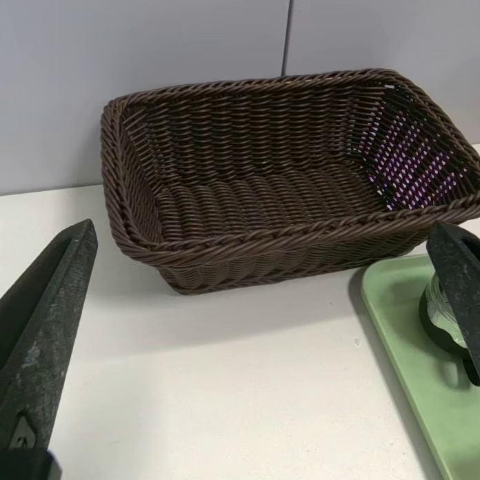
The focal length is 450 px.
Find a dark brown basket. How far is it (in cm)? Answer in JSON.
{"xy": [283, 178], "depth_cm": 47.6}
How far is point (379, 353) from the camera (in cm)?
35.5
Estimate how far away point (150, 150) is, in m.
0.430
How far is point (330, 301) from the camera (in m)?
0.387
